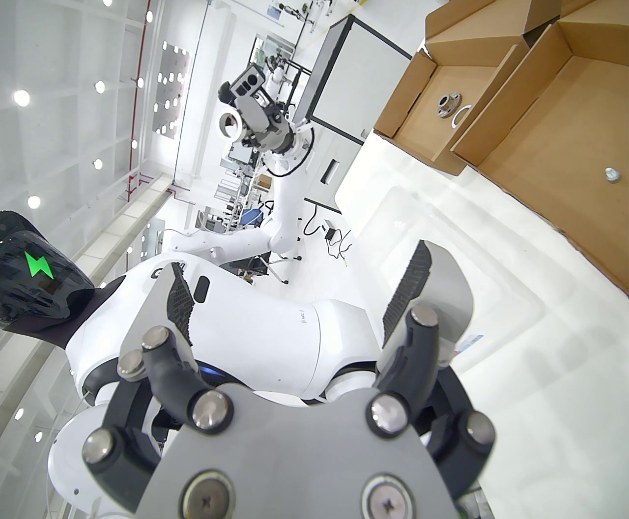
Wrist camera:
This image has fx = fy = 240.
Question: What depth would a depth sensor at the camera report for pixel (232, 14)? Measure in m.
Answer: That's 4.27 metres.

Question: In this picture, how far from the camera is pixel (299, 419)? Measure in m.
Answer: It's 0.06 metres away.

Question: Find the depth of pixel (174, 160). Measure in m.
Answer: The depth is 5.98 metres.

